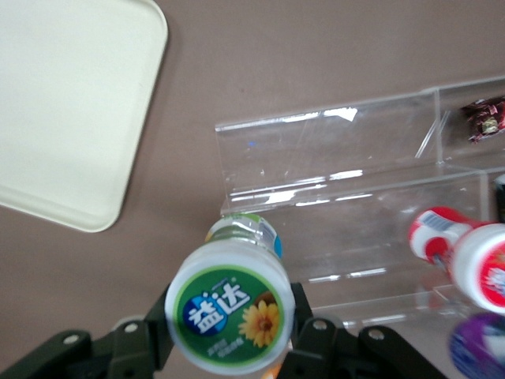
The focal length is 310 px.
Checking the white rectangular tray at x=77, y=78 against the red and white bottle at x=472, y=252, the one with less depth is the red and white bottle.
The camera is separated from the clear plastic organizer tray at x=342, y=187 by 35 cm.
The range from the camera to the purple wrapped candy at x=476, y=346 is 19 cm.
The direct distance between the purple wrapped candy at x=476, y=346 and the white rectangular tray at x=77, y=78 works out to 43 cm.
